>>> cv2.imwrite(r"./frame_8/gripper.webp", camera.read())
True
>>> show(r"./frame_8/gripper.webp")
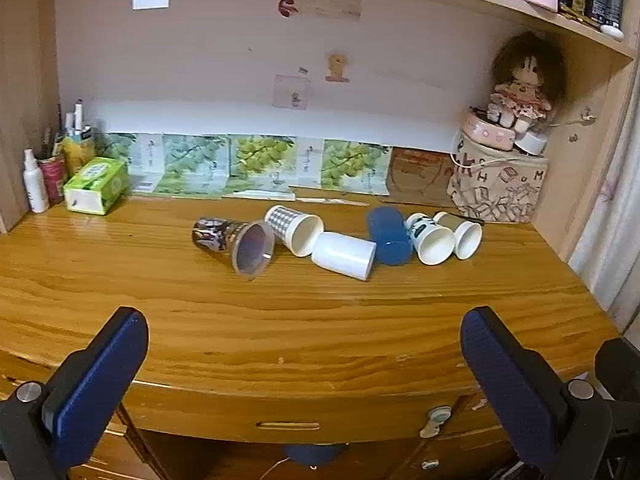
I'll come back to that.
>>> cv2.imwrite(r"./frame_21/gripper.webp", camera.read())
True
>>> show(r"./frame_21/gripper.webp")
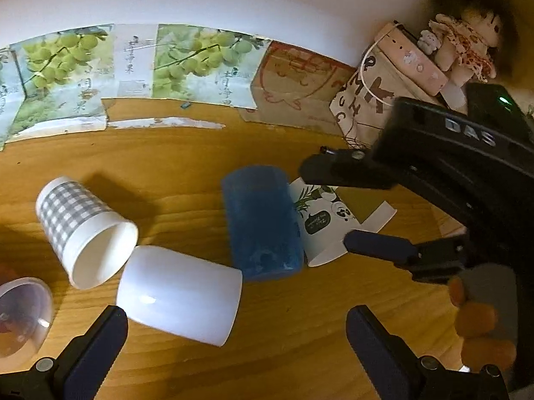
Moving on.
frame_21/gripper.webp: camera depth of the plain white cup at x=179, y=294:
0.181 meters
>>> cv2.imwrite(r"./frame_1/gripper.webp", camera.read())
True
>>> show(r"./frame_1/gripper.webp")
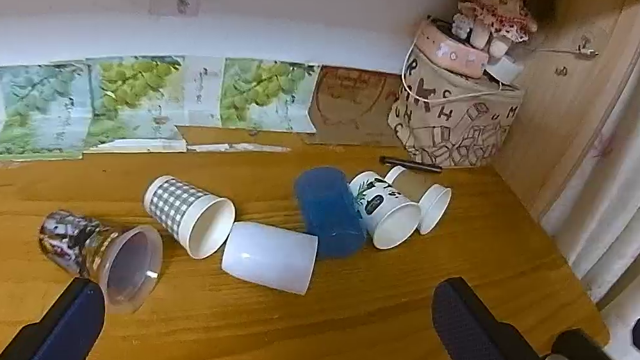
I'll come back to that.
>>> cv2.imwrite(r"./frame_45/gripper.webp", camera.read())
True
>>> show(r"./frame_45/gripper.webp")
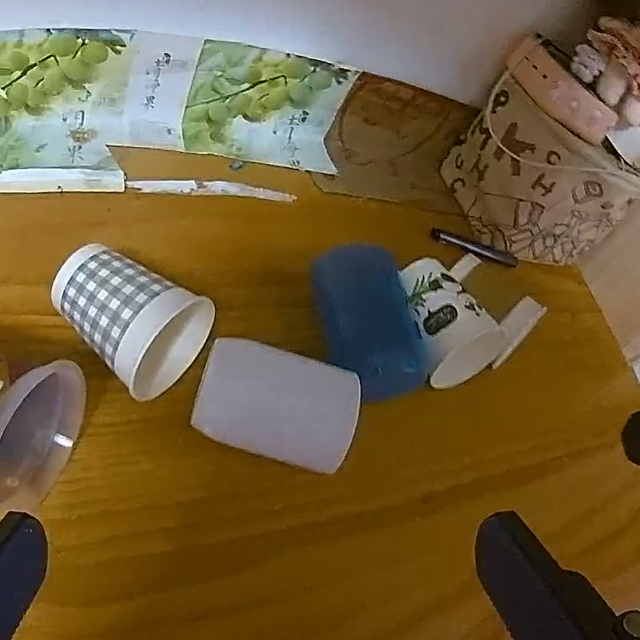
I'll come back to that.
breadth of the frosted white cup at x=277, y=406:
0.063 meters
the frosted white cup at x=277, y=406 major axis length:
0.090 meters
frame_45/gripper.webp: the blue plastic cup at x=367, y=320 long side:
0.112 meters
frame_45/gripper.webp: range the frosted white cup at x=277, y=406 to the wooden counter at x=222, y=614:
0.121 meters
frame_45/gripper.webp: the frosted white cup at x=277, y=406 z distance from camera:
0.283 meters
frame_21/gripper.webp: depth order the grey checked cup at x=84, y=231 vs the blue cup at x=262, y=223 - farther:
the blue cup
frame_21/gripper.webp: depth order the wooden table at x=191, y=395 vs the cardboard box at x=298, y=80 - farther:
the cardboard box
